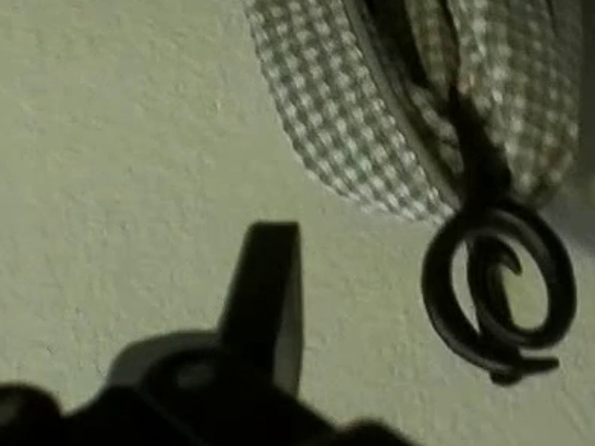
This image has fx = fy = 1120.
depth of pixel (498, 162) about 40.1 centimeters
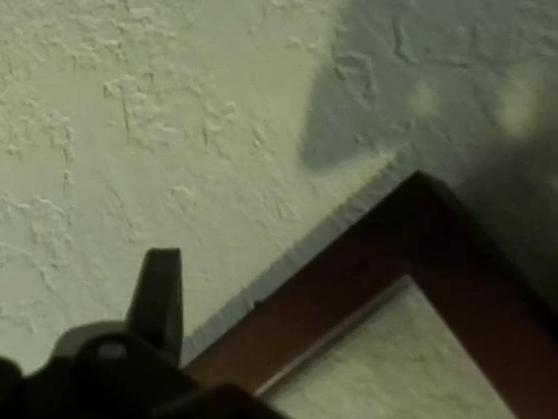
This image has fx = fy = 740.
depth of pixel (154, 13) about 24.0 centimeters
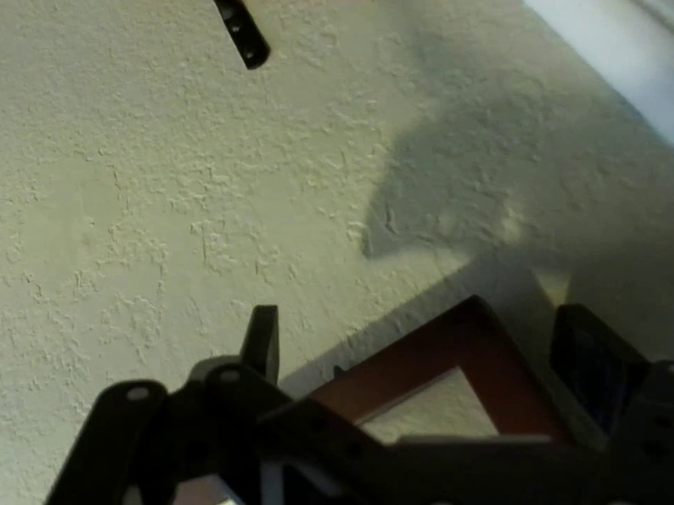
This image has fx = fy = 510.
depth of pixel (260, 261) about 23.1 centimeters
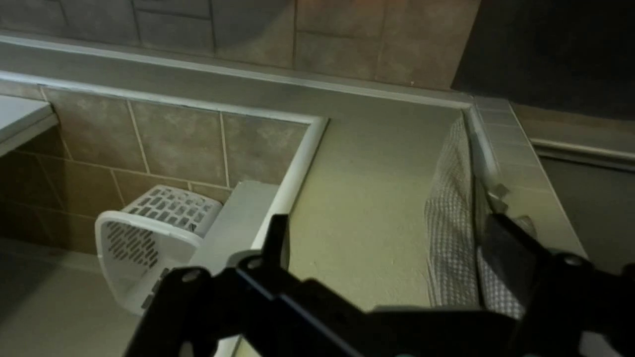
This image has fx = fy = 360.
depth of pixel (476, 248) about 56.6 centimeters
